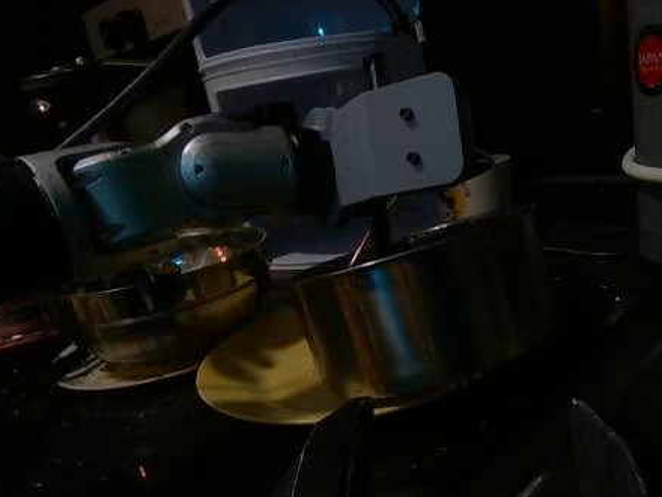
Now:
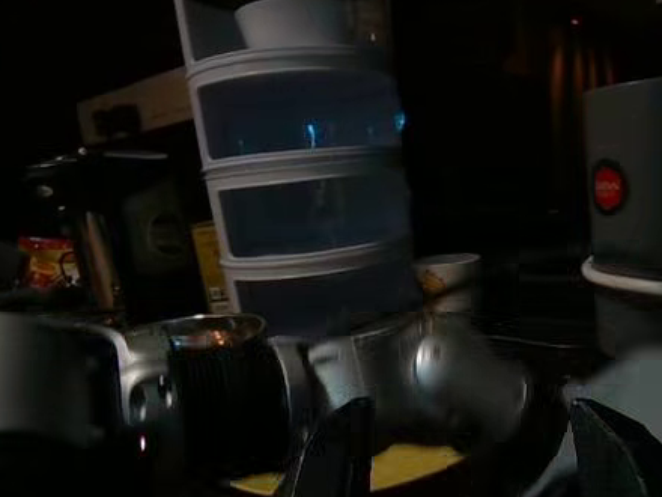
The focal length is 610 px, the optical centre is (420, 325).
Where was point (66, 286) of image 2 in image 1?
hidden
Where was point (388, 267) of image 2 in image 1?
hidden
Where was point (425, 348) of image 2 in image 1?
moved
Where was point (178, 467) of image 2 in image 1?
moved
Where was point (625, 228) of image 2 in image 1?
out of view
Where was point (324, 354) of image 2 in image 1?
moved
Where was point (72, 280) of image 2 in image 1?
hidden
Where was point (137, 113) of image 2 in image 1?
[142, 20]
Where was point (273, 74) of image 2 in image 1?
out of view
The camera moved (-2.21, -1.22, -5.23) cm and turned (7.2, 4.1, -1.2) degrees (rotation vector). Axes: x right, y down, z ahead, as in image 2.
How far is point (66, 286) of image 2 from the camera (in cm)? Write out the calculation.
In image 1: hidden, so can't triangulate
Estimated depth: about 97.4 cm
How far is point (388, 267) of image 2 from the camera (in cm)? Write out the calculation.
In image 1: hidden, so can't triangulate
Estimated depth: about 69.2 cm
